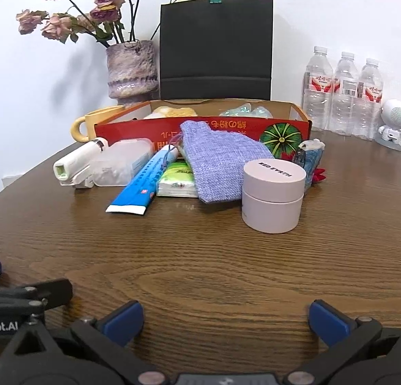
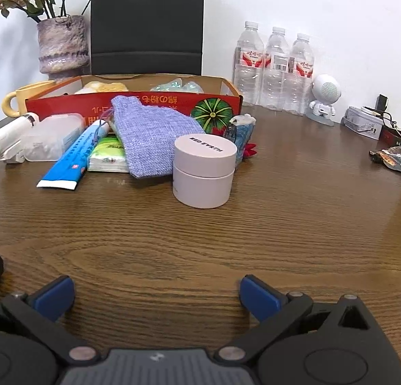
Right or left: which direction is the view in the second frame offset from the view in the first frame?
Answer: right
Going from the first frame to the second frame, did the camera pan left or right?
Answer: right
